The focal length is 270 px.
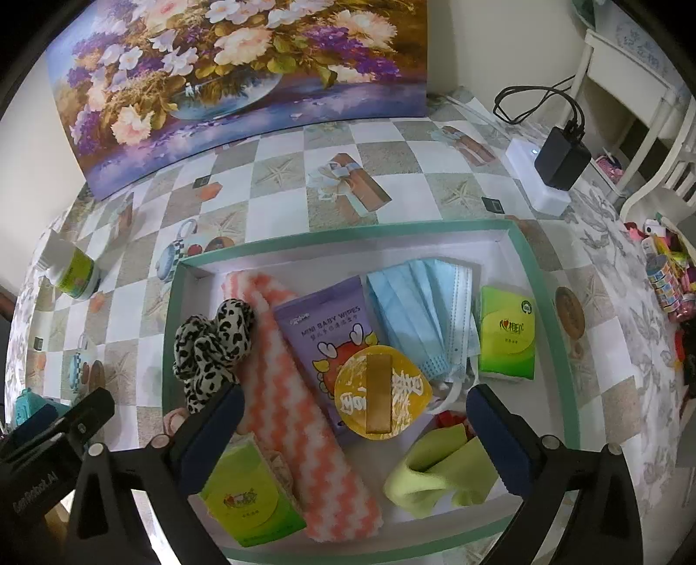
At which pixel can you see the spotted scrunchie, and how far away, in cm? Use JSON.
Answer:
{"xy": [213, 343], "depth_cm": 14.1}

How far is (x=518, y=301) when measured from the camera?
0.174 metres

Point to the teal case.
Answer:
(31, 411)

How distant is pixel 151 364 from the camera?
0.630ft

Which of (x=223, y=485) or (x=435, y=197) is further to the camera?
(x=435, y=197)

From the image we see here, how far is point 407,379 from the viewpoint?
0.454 ft

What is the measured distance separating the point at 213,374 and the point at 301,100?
354 millimetres

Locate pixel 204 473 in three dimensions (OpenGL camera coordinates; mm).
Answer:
(-49, -56, -66)

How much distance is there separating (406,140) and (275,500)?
14.82 inches

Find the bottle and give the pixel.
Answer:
[72,272]

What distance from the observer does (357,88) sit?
0.278m

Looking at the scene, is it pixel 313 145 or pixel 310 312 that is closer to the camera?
pixel 310 312

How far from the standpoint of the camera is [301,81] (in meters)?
0.258

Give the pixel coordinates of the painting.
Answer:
(235, 74)

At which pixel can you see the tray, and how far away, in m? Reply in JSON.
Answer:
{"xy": [540, 304], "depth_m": 0.180}

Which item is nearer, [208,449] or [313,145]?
[208,449]

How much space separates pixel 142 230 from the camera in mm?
256

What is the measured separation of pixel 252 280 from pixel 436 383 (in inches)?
5.63

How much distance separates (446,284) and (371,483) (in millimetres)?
149

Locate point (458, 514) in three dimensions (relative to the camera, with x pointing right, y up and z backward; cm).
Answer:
(7.7, -15.2, -13.9)

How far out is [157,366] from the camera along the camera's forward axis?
191 mm

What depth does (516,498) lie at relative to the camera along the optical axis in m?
0.138
